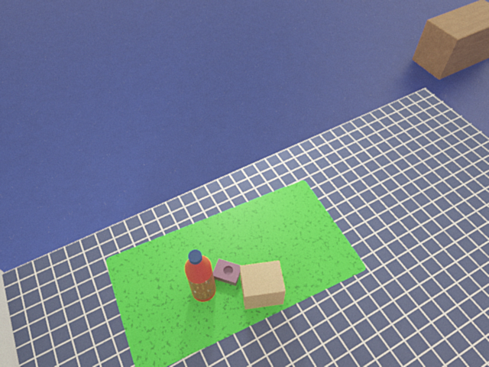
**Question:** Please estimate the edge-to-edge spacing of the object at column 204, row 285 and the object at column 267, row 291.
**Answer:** Approximately 6 cm.

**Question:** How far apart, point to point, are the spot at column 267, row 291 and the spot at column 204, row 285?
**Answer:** Approximately 14 cm.

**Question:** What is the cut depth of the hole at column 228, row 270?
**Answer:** Approximately 1 cm.

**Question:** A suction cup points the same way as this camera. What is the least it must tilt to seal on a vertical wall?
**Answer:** Approximately 53 degrees.

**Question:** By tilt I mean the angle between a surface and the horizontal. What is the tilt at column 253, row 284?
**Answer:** Approximately 0 degrees.

